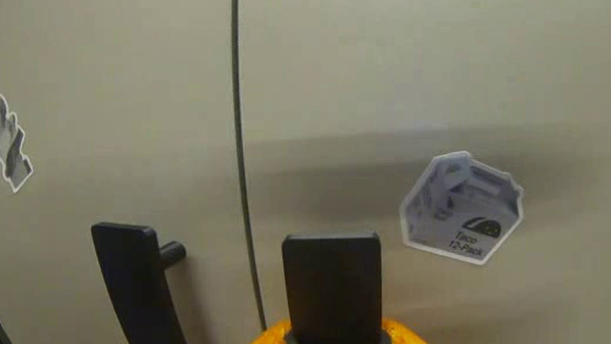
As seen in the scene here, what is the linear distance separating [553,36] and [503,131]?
1.92 inches

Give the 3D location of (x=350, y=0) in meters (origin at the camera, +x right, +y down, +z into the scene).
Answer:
(0.016, -0.073, 0.128)

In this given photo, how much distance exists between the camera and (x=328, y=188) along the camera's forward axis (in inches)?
5.54

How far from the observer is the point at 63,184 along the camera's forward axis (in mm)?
165

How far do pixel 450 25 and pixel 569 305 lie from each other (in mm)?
146

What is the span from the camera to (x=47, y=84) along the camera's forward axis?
159 millimetres

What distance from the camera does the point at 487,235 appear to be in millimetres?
132

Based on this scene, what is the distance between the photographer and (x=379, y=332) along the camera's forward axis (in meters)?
0.113

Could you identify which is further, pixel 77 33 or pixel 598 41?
pixel 77 33

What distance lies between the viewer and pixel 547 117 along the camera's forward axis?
120 mm

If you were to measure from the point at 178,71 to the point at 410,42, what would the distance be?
0.305 feet

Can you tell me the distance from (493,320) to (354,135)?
4.26 inches

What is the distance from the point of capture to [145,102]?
0.490 feet

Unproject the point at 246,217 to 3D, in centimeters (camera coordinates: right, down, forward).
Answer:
(-2.4, 2.1, 15.0)

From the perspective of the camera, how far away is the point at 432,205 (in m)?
0.134

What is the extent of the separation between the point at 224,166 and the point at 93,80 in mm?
83

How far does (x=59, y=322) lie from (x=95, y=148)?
139 millimetres

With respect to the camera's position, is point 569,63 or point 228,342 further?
point 228,342

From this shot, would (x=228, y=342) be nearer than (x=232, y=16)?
No

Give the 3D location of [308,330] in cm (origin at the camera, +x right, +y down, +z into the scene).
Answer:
(0.0, 6.0, 11.6)

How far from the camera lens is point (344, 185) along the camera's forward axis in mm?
139
